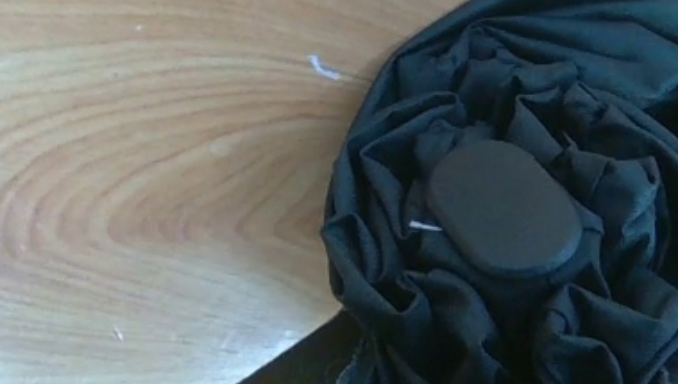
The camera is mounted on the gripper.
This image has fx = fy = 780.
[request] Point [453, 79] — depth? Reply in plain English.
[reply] The image puts point [453, 79] at a depth of 124 mm.
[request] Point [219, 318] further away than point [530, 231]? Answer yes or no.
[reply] yes
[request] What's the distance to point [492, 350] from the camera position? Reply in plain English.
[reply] The image puts point [492, 350] at a depth of 101 mm.
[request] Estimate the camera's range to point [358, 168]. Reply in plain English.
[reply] The estimated depth of point [358, 168] from the camera is 119 mm.
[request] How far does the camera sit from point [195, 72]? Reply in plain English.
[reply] The camera is separated from point [195, 72] by 108 mm.
